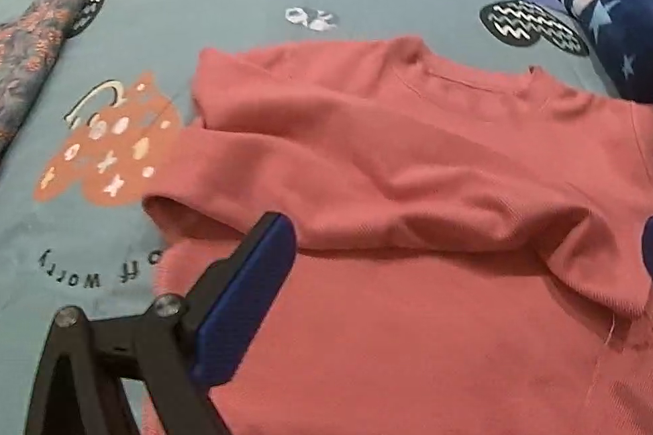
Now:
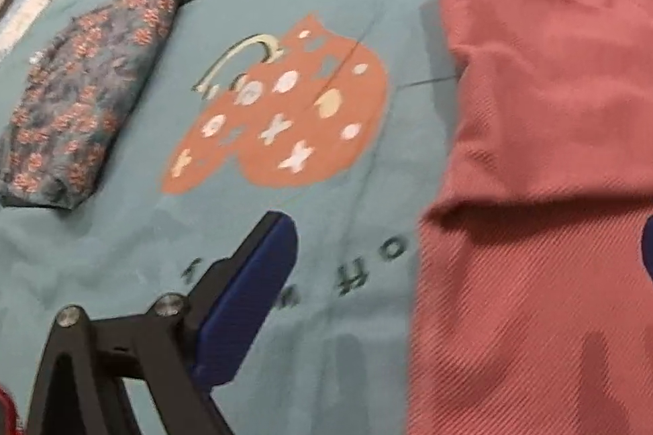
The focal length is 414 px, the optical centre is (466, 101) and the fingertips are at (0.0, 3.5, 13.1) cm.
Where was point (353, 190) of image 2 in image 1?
[140, 214]
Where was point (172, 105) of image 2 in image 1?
[48, 128]
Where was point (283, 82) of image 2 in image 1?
[119, 125]
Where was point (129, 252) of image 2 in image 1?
[9, 241]
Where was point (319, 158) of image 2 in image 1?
[126, 188]
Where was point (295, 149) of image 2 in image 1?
[115, 179]
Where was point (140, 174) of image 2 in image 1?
[20, 181]
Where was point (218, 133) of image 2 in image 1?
[74, 158]
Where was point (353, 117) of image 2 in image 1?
[152, 161]
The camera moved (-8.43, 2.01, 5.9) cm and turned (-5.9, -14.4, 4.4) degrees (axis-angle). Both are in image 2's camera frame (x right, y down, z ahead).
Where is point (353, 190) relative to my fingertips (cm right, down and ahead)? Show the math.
In image 1: (140, 214)
Lens distortion: too large to triangulate
Estimated depth ≈ 16.1 cm
Right of the camera ≈ -4.6 cm
Down from the camera ≈ 3.6 cm
From the fingertips = (right, down, depth) - fingertips = (-4.6, 3.6, 16.1) - (0.0, 3.5, 13.1) = (-4.6, 0.1, 3.0) cm
If I closed now, would that point be between the fingertips? no
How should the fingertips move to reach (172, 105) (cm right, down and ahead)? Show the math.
In image 1: (48, 128)
Lens distortion: too large to triangulate
Estimated depth ≈ 24.8 cm
Right of the camera ≈ -21.6 cm
Down from the camera ≈ 0.3 cm
From the fingertips = (right, down, depth) - fingertips = (-21.6, 0.3, 24.8) - (0.0, 3.5, 13.1) = (-21.6, -3.2, 11.7) cm
If I closed now, would that point be between the fingertips? no
